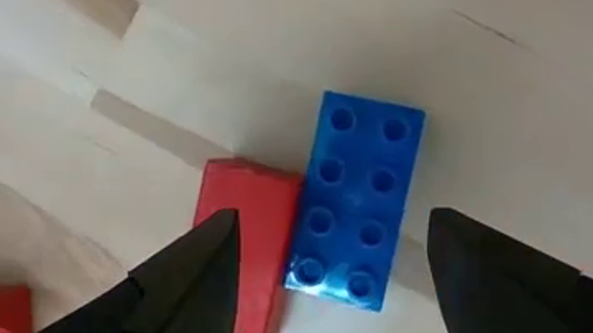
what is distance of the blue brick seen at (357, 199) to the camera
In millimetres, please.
166 mm
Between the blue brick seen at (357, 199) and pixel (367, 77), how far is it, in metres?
0.047 m
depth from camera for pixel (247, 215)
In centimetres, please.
16.3 cm
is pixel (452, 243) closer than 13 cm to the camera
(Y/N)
Y
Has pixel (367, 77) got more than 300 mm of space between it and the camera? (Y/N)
N
